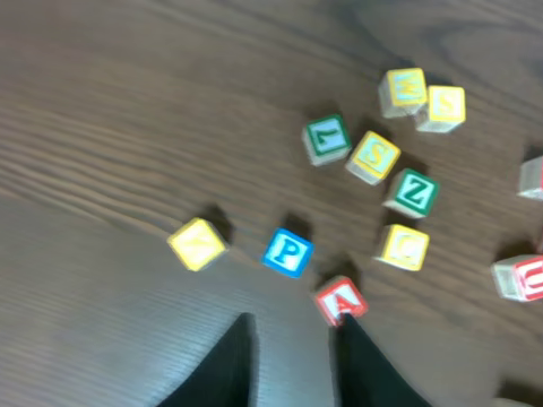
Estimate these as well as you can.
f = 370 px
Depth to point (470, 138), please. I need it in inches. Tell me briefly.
Seen from the camera, point (470, 138) lies at a depth of 12.7 inches.
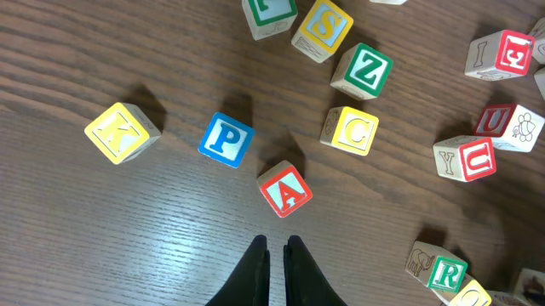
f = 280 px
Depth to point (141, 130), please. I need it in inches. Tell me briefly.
Seen from the camera, point (141, 130) lies at a depth of 7.1 inches.
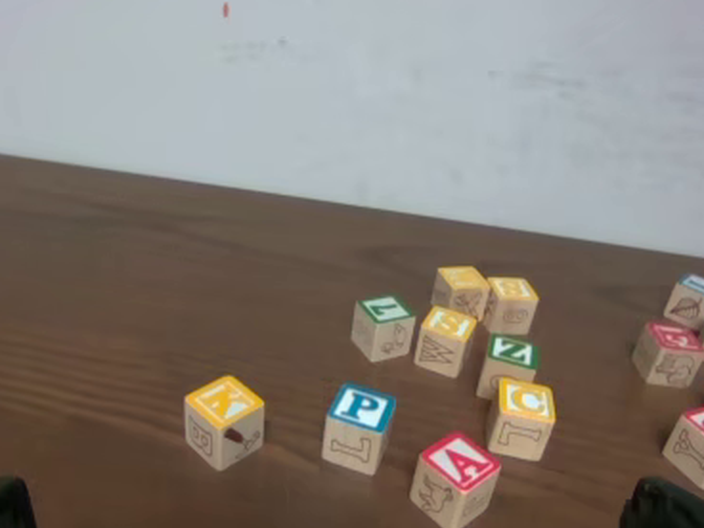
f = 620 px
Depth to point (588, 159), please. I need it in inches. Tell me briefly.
Seen from the camera, point (588, 159) lies at a depth of 23.1 inches.
